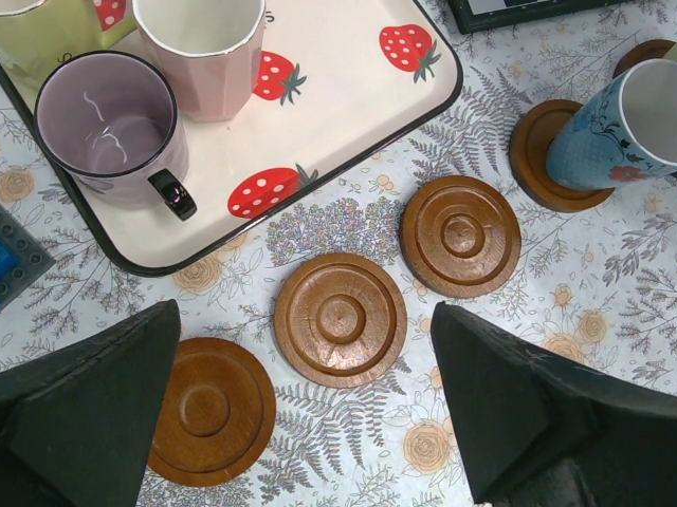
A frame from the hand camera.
What's the range from the camera to the spot at <408, 310>?
(A) 693 mm
(B) 393 mm
-> B
Camera-to-spot at <91, 93> range?
(A) 316 mm
(B) 163 mm
(C) 610 mm
-> A
How far is the spot at <285, 63> from where the picture was taken?
(A) 196 mm
(B) 411 mm
-> B
